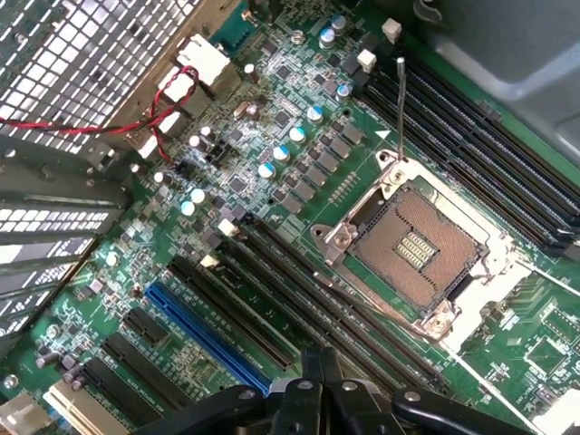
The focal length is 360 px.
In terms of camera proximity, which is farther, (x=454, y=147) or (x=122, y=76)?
(x=454, y=147)

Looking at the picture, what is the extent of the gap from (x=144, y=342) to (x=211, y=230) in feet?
0.262

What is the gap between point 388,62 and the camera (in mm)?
192

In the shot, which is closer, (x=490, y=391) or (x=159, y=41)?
(x=159, y=41)

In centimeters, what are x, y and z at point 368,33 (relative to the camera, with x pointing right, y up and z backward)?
(4.5, 10.7, -20.2)

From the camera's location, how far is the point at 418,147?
0.199m

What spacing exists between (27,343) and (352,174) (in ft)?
0.733

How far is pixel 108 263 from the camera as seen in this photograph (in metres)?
0.213

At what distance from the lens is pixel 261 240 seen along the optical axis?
0.207m

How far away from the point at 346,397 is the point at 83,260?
0.604ft

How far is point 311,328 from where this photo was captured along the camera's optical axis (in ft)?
0.670

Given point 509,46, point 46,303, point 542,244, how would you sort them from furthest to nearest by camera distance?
1. point 46,303
2. point 542,244
3. point 509,46

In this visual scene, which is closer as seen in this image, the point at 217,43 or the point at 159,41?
the point at 159,41

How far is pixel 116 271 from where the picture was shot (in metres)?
0.215

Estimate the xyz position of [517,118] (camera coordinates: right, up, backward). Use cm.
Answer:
(12.6, 5.7, -19.6)

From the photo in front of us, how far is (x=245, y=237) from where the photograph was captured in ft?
0.664

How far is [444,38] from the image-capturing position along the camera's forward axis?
19.0 cm

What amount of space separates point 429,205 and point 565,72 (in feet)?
0.272

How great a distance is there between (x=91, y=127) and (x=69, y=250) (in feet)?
0.245

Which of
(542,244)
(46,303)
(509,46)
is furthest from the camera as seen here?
(46,303)

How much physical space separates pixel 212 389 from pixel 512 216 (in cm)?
19.7

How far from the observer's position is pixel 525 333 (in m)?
0.196

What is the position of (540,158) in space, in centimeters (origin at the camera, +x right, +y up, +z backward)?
(13.7, 3.5, -19.2)
